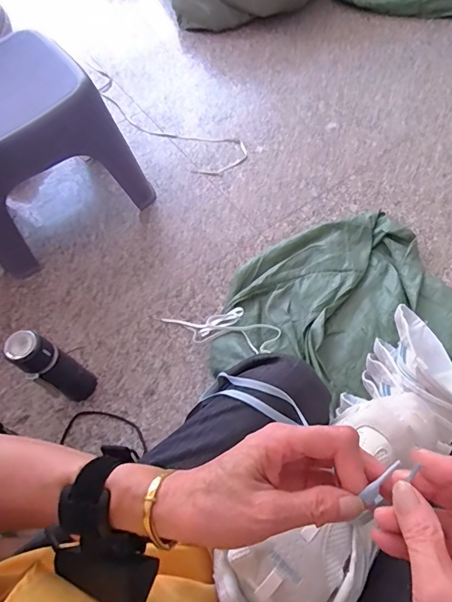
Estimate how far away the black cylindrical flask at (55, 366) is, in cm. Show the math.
Edge pixels: (9, 336), (89, 397)
Real size ≈ 18.7 cm
Size in pixels = √((89 - 9)² + (397 - 336)²) = 101 px
Focal length ≈ 420 px
Depth = focal length · real size / size in pixels = 420 · 18.7 / 101 = 77.8 cm
